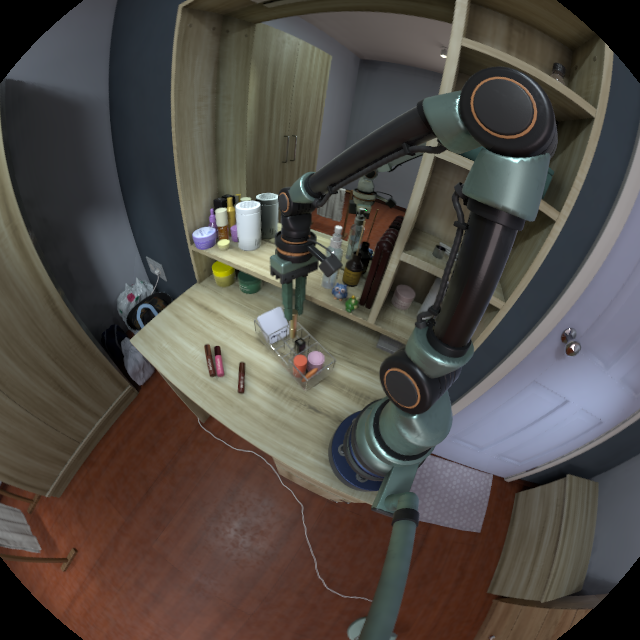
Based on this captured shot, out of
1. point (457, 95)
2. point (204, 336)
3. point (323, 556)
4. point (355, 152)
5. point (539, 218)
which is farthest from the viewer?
point (323, 556)

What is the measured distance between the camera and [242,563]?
0.645 m

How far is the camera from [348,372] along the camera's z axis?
1.919 ft

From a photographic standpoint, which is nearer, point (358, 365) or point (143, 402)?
point (358, 365)

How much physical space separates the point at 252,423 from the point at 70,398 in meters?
1.060

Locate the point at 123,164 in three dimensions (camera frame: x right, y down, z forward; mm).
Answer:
(-1045, -827, 773)

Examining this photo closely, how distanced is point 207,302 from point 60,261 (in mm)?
1129

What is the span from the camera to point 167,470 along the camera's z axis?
88.5 cm

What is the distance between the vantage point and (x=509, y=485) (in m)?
0.936

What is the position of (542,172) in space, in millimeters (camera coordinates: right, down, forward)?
(135, -89, 79)

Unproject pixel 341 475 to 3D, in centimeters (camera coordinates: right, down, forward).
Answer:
(4.0, 28.7, 37.7)

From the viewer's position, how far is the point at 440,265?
0.356m

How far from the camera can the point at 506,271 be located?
0.345 m

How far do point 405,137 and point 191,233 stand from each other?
2.144 feet

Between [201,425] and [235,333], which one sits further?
[201,425]

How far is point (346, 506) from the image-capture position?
91.2cm

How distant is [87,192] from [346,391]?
5.254ft

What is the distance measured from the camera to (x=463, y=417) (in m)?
0.802

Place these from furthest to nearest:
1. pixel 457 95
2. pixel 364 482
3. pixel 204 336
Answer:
pixel 204 336, pixel 364 482, pixel 457 95

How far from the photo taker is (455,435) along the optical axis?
0.925 metres

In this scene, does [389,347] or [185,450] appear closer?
[389,347]

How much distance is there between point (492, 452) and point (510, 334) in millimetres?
813

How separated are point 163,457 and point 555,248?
170.1 cm
